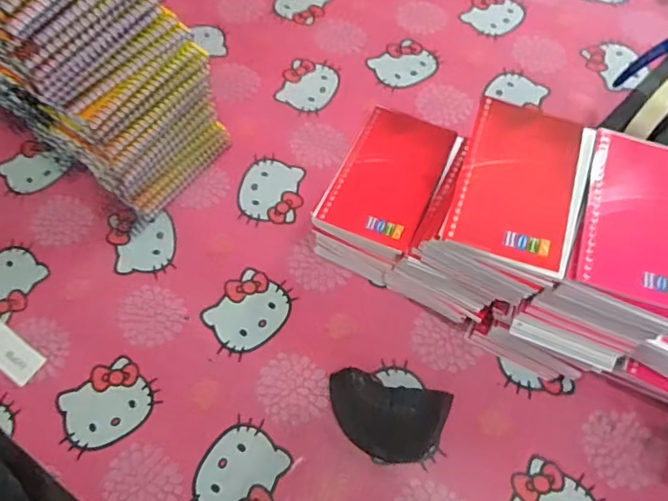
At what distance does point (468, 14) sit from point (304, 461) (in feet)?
1.957

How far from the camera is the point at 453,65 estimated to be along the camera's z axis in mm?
674

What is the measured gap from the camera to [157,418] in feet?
1.602

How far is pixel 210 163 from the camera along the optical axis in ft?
1.985

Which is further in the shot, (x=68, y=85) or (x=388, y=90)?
(x=388, y=90)

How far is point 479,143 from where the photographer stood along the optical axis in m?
0.398

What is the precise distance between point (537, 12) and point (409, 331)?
488mm

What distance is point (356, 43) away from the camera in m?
0.694

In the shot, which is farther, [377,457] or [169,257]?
[169,257]

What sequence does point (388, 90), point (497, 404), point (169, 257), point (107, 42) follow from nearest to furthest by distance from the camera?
point (107, 42) < point (497, 404) < point (169, 257) < point (388, 90)

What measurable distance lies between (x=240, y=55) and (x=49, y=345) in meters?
0.418

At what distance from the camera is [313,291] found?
0.540 m

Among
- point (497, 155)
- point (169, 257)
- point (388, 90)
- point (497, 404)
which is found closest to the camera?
point (497, 155)

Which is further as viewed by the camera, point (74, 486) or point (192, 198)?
point (192, 198)

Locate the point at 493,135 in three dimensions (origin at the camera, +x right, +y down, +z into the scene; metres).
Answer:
(0.120, -0.087, 0.401)

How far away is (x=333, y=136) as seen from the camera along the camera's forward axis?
2.052 feet

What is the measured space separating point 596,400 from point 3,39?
54.5 centimetres

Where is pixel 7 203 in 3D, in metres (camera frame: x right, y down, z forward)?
(-0.364, -0.052, 0.596)

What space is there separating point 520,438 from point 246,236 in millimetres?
330

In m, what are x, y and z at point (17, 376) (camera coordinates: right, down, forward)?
(-0.301, 0.120, 0.507)

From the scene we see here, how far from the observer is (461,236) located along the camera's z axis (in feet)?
1.200

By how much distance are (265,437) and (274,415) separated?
0.020 m

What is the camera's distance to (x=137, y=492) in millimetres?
459
